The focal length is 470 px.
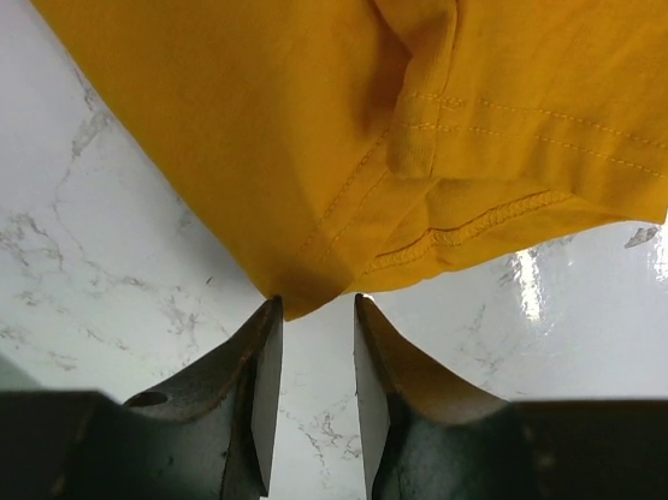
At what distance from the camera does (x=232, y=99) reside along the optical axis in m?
0.109

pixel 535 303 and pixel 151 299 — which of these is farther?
pixel 535 303

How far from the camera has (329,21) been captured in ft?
0.327

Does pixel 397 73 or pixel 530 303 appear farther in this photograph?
pixel 530 303

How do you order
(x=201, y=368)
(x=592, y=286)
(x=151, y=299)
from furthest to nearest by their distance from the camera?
(x=592, y=286)
(x=151, y=299)
(x=201, y=368)

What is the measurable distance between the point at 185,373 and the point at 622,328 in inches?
7.18

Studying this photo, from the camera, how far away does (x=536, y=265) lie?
0.166 meters

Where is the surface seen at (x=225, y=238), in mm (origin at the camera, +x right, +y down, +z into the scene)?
(-32, -3, 137)

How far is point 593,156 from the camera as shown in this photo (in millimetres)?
129

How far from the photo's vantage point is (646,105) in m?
0.122

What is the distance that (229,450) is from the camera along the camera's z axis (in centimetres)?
6.2

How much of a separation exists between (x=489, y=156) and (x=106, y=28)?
3.69 inches

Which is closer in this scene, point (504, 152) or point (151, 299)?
point (504, 152)

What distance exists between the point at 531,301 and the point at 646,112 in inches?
3.07

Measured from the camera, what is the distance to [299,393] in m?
0.197

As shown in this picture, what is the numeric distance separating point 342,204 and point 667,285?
0.139 metres

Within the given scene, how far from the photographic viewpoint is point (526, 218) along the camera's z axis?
0.485 ft

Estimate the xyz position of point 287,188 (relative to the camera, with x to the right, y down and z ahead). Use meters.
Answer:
(-0.012, -0.016, 0.122)

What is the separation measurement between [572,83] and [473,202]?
39mm

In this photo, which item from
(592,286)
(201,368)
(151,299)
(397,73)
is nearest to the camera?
(201,368)

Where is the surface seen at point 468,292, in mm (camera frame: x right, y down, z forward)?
(48, 15, 171)

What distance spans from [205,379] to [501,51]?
0.308ft

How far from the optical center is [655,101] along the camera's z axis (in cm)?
12.1
